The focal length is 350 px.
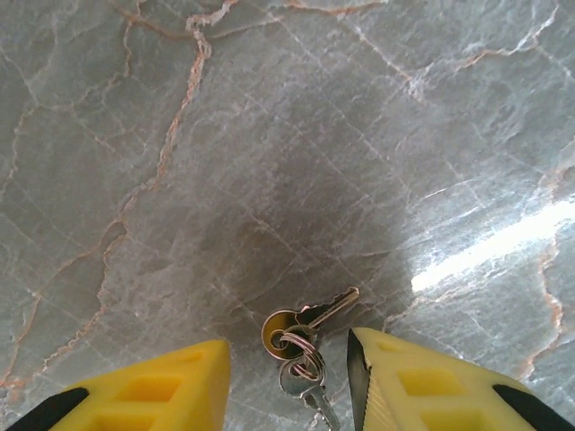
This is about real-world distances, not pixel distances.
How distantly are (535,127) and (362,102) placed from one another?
0.04m

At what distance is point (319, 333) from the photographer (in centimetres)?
10.1

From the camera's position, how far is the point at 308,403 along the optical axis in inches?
4.23

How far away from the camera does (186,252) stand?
0.322 feet

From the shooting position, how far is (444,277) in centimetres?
9.4

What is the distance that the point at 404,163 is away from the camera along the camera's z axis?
8.8 centimetres

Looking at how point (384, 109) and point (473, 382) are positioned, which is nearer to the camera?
point (473, 382)

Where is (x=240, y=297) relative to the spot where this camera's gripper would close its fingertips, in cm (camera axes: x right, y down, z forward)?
(-1.3, -1.2, 0.7)

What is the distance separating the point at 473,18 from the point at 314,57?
0.04 meters

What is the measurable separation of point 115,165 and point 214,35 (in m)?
0.04

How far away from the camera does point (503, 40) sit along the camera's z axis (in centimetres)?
8.0

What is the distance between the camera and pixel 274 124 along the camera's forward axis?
0.09m

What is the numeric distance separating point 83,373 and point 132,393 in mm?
54

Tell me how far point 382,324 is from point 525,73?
0.236 ft

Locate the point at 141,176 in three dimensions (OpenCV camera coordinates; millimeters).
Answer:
(-38, -11, 94)

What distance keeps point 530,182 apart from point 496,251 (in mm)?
19

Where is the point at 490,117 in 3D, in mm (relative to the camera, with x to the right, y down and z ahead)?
(50, -24, 84)

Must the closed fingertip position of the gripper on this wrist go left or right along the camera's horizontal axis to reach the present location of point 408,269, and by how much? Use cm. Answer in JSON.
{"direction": "right", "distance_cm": 3.2}

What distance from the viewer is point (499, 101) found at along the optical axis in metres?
0.08

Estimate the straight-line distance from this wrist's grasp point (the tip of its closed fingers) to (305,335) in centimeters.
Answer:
0.9

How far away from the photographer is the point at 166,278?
3.96 inches

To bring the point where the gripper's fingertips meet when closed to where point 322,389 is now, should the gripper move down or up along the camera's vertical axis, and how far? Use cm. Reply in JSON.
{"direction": "down", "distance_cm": 1.7}

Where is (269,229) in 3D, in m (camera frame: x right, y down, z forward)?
(-0.004, 0.003, 0.095)

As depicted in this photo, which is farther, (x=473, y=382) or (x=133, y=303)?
(x=133, y=303)

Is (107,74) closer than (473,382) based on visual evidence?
No
